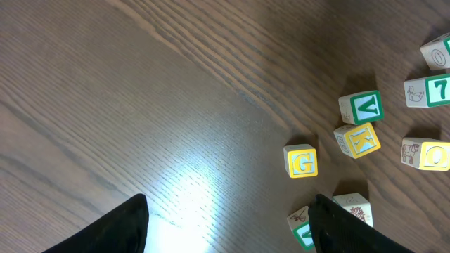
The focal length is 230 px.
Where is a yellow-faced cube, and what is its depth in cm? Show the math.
Location: (300, 155)
Endpoints: (285, 162), (316, 159)
Apparent size = √((316 - 285)² + (162 - 159)²) = 31 px
Physical size ≈ 3.3 cm
Distance from the camera = focal length × physical size / apparent size = 230 × 3.3 / 31 = 24.5 cm
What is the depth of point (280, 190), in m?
0.28
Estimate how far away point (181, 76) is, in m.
0.28
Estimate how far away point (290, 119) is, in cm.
27.2
